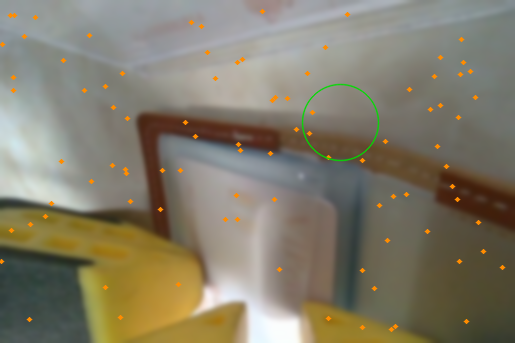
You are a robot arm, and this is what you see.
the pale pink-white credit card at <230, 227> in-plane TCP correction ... Left by 1.4 cm, then up by 1.3 cm.
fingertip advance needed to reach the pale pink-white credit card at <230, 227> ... 2.4 cm.
